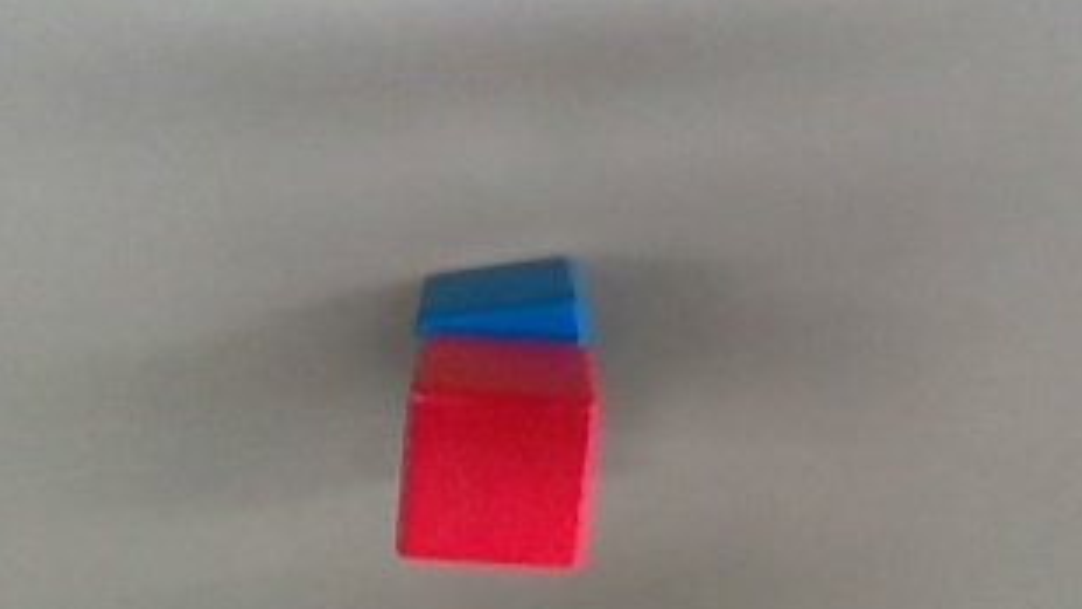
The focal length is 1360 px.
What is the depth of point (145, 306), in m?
0.439
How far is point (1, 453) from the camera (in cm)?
44.6
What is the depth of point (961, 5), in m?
0.438
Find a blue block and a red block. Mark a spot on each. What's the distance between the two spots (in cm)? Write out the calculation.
Blue block: pixel (523, 299), depth ≈ 40.8 cm
Red block: pixel (502, 414), depth ≈ 35.2 cm
Difference across the image ≈ 2.6 cm
Depth difference = 40.8 − 35.2 = 5.6 cm
Distance = √(difference across the image² + depth difference²) = √(2.6² + 5.6²) = 6.2 cm
